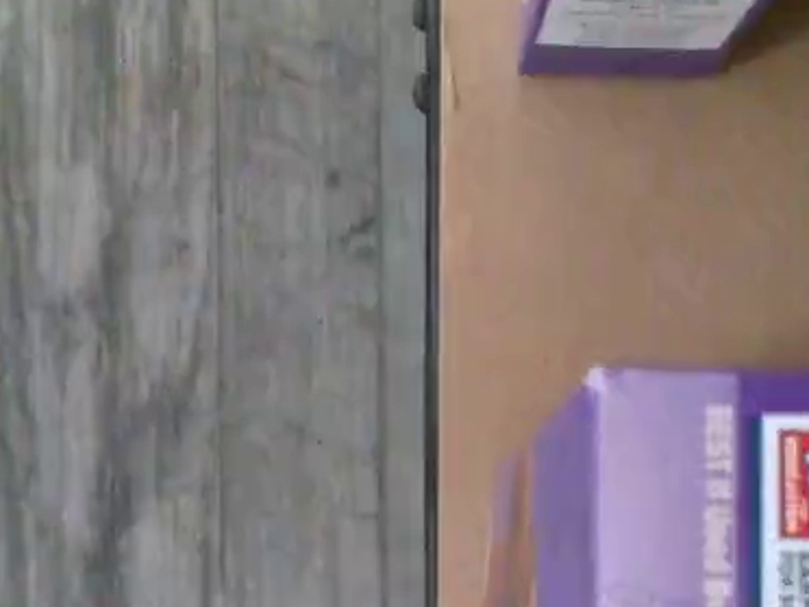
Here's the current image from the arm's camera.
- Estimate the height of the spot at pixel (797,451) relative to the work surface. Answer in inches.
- Approx. 7.9 in.
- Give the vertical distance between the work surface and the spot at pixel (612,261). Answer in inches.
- Approx. 0.0 in.
